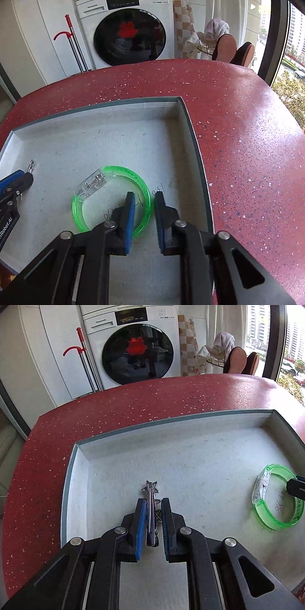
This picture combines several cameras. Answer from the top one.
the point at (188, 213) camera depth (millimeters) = 118
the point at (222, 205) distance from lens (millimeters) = 125
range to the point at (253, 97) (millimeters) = 220
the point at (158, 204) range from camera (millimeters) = 101
